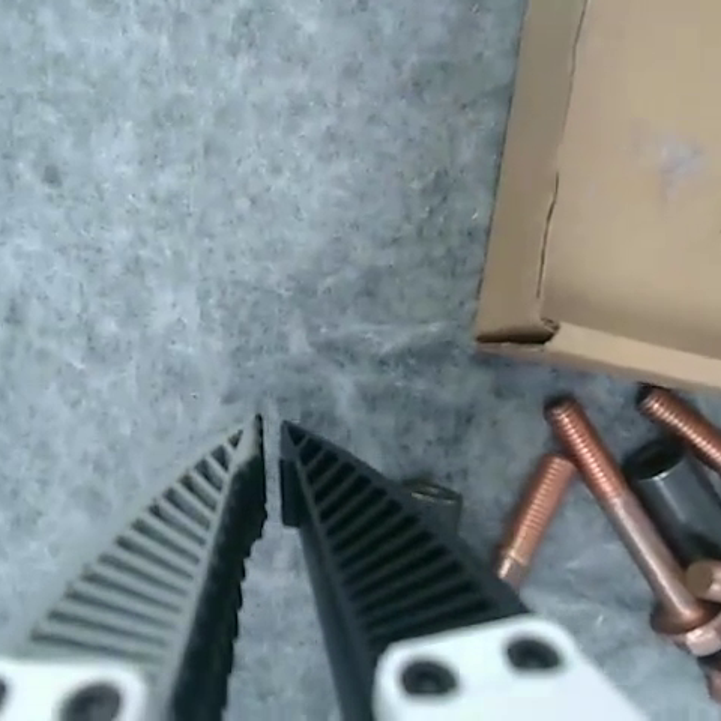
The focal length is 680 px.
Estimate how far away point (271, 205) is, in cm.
15.9
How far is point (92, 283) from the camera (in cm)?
15.4
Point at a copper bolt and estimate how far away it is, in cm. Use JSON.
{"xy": [697, 627], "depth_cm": 16.5}
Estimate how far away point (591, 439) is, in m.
0.165
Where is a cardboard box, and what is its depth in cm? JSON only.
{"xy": [655, 254], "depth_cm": 17.1}
